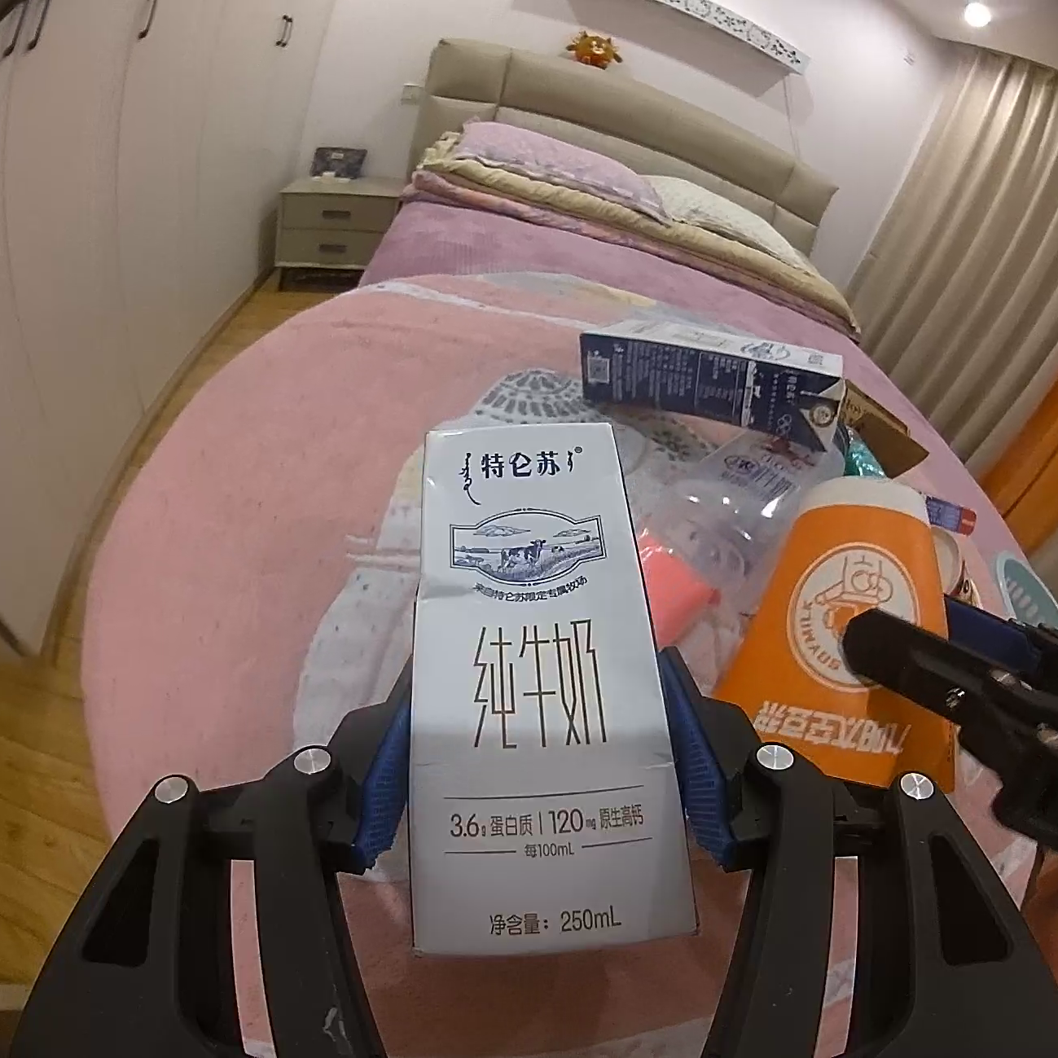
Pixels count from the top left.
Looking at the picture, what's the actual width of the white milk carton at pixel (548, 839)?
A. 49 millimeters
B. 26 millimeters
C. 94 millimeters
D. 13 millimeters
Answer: A
